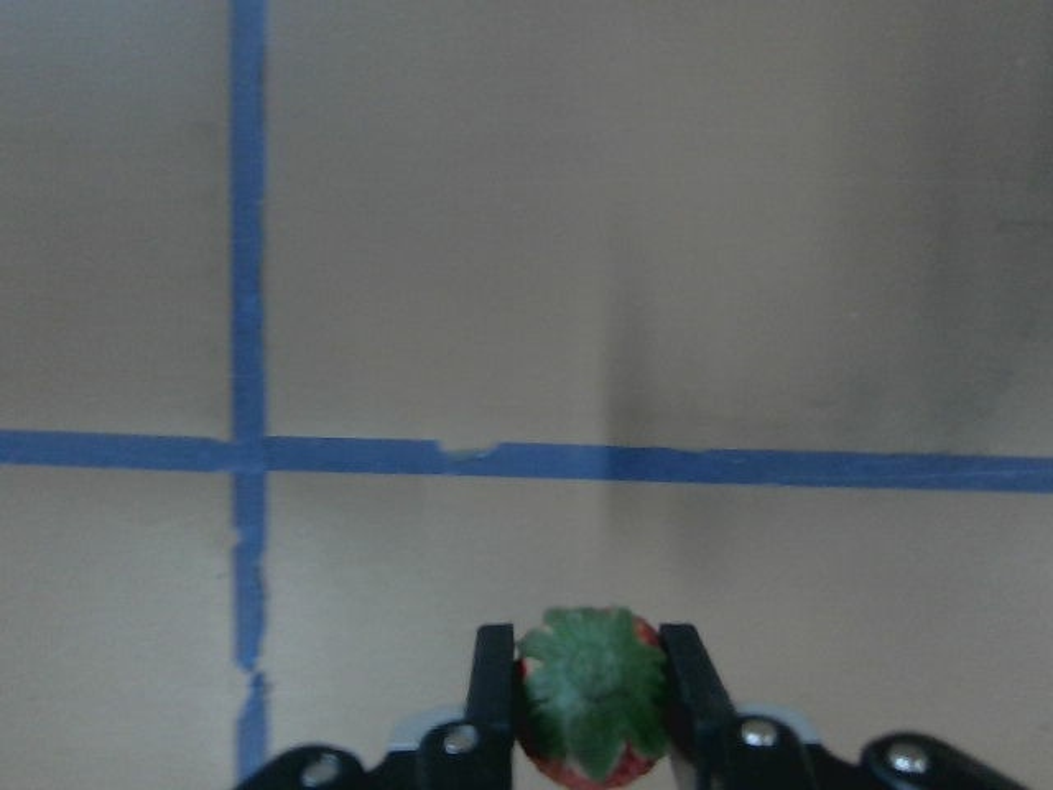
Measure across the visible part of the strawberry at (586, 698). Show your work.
Actual span ~ 2.6 cm
Edge pixels: (520, 698), (665, 698)
Apparent span = 665 - 520 = 145 px
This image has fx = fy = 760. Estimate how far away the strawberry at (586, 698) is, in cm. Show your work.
Distance from the camera = focal length * actual span / apparent span = 760 * 2.6 / 145 = 13.6 cm
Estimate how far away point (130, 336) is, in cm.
21.5
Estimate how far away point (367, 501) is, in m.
0.216
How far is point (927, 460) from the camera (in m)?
0.211
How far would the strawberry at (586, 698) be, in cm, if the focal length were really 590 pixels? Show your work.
Distance from the camera = focal length * actual span / apparent span = 590 * 2.6 / 145 = 10.6 cm
